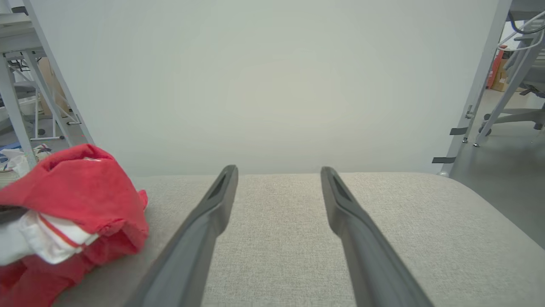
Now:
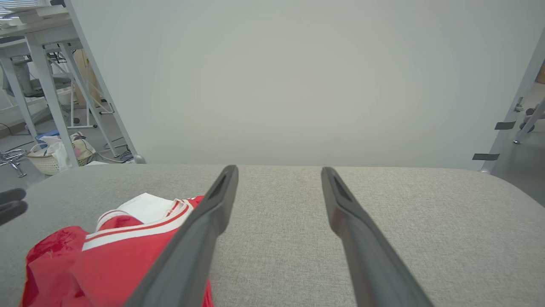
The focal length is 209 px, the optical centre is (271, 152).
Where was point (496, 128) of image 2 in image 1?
[451, 133]
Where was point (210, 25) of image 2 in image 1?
[179, 36]
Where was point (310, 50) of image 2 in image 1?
[278, 62]
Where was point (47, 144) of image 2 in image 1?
[7, 157]
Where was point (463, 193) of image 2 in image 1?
[419, 195]
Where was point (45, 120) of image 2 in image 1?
[6, 132]
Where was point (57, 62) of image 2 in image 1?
[20, 70]
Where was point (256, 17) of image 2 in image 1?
[224, 30]
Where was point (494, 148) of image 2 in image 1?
[451, 152]
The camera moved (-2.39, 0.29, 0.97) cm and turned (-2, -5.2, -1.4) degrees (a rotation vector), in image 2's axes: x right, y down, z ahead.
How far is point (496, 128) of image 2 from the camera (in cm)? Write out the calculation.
Same point in image 1: (451, 133)
Lens distortion: too large to triangulate
Depth ~ 50.9 cm
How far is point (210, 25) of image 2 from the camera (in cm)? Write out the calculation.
Same point in image 1: (179, 36)
Lens distortion: small
With the camera's turn undone = (179, 36) rotated by (2, 5.2, 1.4) degrees = (202, 29)
Parallax in x = 202 - 210 = -8 px, too small to triangulate
Depth ~ 52.4 cm
